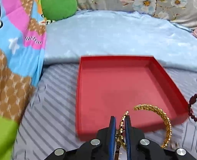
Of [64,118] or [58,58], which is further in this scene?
[58,58]

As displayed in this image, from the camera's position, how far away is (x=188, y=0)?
68.4 cm

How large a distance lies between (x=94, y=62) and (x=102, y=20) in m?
0.526

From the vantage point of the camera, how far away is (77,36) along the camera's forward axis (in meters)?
0.500

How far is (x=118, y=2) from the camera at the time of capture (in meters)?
0.897

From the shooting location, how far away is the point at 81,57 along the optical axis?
0.348m

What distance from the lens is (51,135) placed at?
0.705 feet

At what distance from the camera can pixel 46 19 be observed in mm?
732

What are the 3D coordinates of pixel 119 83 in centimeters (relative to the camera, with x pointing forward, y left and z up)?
(33.1, -6.0, -0.9)

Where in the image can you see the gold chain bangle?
(164, 119)

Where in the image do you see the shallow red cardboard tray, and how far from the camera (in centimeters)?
[100, 86], 32.1 centimeters

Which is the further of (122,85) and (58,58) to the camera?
(58,58)

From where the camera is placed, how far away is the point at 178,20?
884 millimetres

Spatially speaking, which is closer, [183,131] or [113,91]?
[183,131]

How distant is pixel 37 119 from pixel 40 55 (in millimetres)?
230

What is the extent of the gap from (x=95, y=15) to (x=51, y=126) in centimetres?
88.2

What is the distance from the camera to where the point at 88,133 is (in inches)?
6.93

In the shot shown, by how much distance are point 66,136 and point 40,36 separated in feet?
1.505

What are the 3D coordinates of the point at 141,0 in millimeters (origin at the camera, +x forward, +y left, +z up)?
(851, -346, 730)
